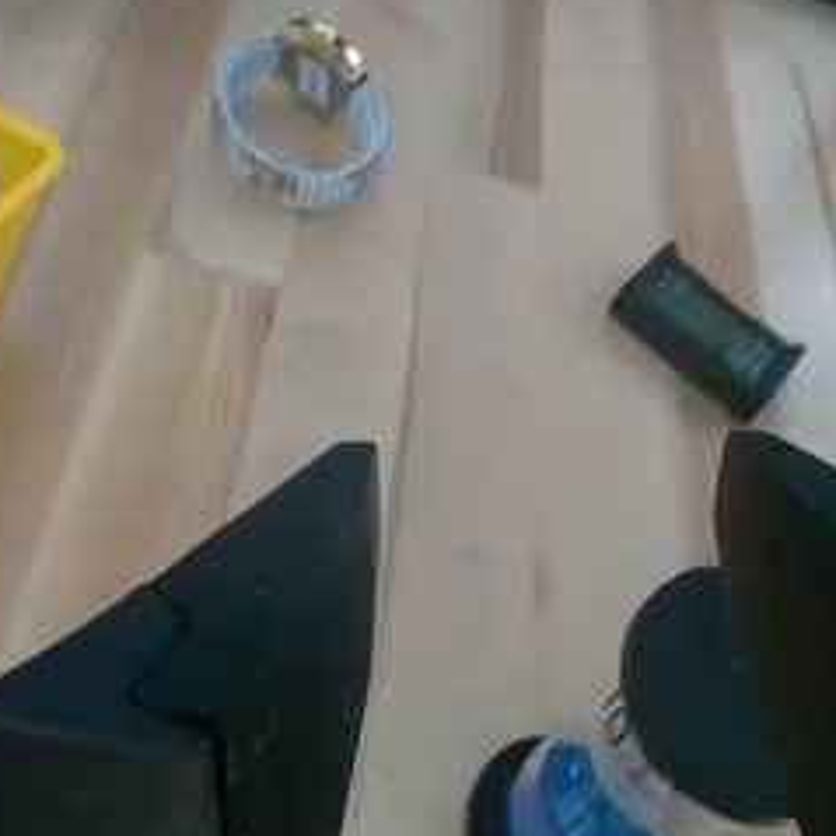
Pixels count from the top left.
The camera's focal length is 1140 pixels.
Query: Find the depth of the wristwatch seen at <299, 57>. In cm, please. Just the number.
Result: 39.9
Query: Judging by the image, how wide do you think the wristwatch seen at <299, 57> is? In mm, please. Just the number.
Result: 57
